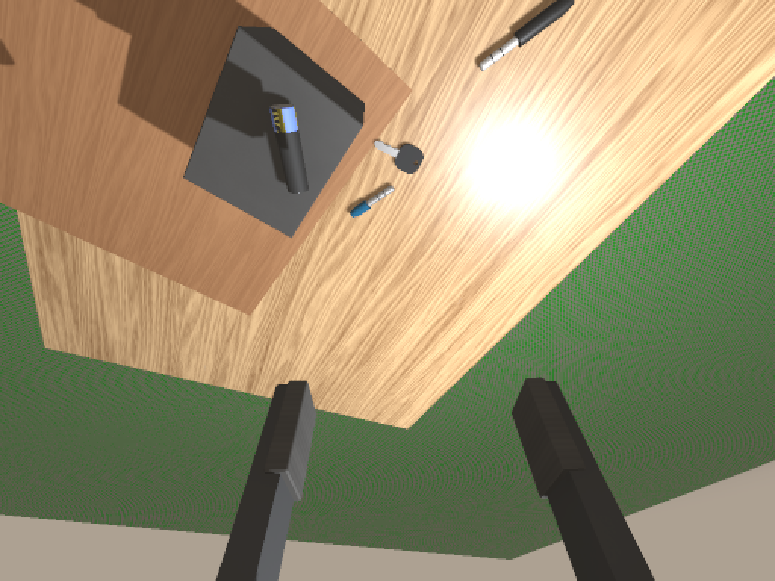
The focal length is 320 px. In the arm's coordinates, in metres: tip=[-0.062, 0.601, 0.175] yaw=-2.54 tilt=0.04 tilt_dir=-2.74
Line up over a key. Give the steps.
Key: at (403, 156)
Spot straight below the gripper: (388, 178)
Offset right in the image ≈ 0.013 m
Offset up in the image ≈ 0.021 m
Image right, in the arm's axes = (cos(yaw), sin(yaw)) = (cos(-2.54), sin(-2.54)) = (-0.824, -0.566)
Image up, in the arm's axes = (-sin(yaw), cos(yaw)) = (0.566, -0.824)
Move = offset right × image right + offset up × image up = 0.013 × (-0.824, -0.566) + 0.021 × (0.566, -0.824) = (0.001, -0.025) m
Goal = tip + move = (-0.062, 0.601) + (0.001, -0.025) = (-0.061, 0.576) m
Distance to move = √(0.001² + (-0.025)²) = 0.025 m
Lined up to begin with (within 0.02 m)? 0.025 ≥ 0.02, so no
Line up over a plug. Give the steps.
Plug: at (370, 201)
Spot straight below the gripper: (388, 178)
Offset right in the image ≈ -0.018 m
Offset up in the image ≈ -0.019 m
Image right, in the arm's axes = (cos(yaw), sin(yaw)) = (cos(-2.54), sin(-2.54)) = (-0.824, -0.566)
Image up, in the arm's axes = (-sin(yaw), cos(yaw)) = (0.566, -0.824)
Move = offset right × image right + offset up × image up = -0.018 × (-0.824, -0.566) + (-0.019) × (0.566, -0.824) = (0.004, 0.026) m
Goal = tip + move = (-0.062, 0.601) + (0.004, 0.026) = (-0.058, 0.627) m
Distance to move = √(0.004² + 0.026²) = 0.026 m
Lined up to begin with (within 0.02 m)? 0.026 ≥ 0.02, so no
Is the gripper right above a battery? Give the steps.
Battery: at (289, 147)
Spot straight below the gripper: (388, 178)
Offset right in the image ≈ -0.064 m
Offset up in the image ≈ 0.055 m
Image right, in the arm's axes = (cos(yaw), sin(yaw)) = (cos(-2.54), sin(-2.54)) = (-0.824, -0.566)
Image up, in the arm's axes = (-sin(yaw), cos(yaw)) = (0.566, -0.824)
Move = offset right × image right + offset up × image up = -0.064 × (-0.824, -0.566) + 0.055 × (0.566, -0.824) = (0.084, -0.009) m
Goal = tip + move = (-0.062, 0.601) + (0.084, -0.009) = (0.022, 0.592) m
Distance to move = √(0.084² + (-0.009)²) = 0.084 m
Lined up (within 0.02 m)? 0.084 ≥ 0.02, so no
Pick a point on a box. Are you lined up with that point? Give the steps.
Box: at (247, 133)
Spot straight below the gripper: (388, 178)
Offset right in the image ≈ -0.092 m
Offset up in the image ≈ 0.060 m
Image right, in the arm's axes = (cos(yaw), sin(yaw)) = (cos(-2.54), sin(-2.54)) = (-0.824, -0.566)
Image up, in the arm's axes = (-sin(yaw), cos(yaw)) = (0.566, -0.824)
Move = offset right × image right + offset up × image up = -0.092 × (-0.824, -0.566) + 0.060 × (0.566, -0.824) = (0.110, 0.003) m
Goal = tip + move = (-0.062, 0.601) + (0.110, 0.003) = (0.048, 0.604) m
Distance to move = √(0.110² + 0.003²) = 0.110 m
Lined up (within 0.02 m)? 0.110 ≥ 0.02, so no
